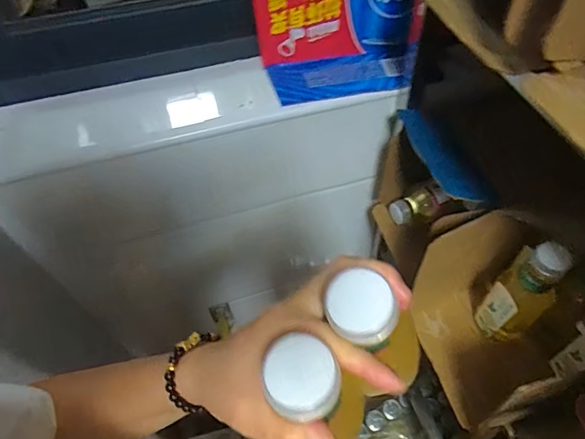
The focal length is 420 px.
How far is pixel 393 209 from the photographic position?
70.5 centimetres

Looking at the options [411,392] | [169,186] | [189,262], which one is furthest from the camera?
[411,392]

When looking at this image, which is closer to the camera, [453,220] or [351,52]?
[453,220]

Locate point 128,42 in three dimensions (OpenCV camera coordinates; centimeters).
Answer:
(-23.0, -24.9, 61.3)

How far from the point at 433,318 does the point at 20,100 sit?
66.9 centimetres

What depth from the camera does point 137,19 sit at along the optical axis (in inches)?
24.12

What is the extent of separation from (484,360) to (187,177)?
19.85 inches

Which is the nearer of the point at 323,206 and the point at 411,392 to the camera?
the point at 323,206

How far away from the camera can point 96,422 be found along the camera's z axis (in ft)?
1.082

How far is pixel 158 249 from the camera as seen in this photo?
2.434 feet

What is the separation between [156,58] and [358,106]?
0.307 metres

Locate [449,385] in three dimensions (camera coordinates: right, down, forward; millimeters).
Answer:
(216, 228, 570)

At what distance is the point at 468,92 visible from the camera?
575 mm

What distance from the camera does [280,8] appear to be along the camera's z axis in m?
0.592

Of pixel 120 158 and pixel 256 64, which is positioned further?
pixel 256 64

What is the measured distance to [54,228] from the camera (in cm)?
65.5

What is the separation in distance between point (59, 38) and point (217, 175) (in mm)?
277

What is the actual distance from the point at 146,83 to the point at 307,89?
9.63 inches

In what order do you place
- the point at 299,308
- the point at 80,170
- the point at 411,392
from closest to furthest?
the point at 299,308 < the point at 80,170 < the point at 411,392

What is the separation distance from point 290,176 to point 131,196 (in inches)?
9.80

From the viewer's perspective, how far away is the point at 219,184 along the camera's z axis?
26.70 inches

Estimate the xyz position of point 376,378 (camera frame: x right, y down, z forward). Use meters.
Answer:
(0.046, 0.087, 0.231)

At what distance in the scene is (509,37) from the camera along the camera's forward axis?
0.335 m
